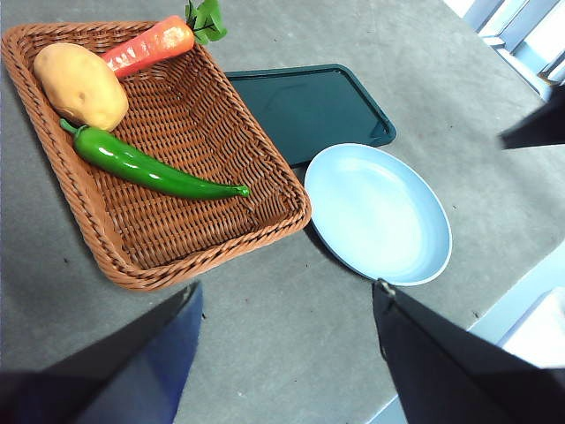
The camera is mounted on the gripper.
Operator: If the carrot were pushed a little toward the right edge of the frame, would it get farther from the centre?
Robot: no
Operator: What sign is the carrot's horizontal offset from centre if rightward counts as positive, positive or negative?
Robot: negative
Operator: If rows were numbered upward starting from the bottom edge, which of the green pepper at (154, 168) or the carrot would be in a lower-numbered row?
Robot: the green pepper
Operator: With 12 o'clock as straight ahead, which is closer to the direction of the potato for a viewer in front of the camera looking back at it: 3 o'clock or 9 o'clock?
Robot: 3 o'clock
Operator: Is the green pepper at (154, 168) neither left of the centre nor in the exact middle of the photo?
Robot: no
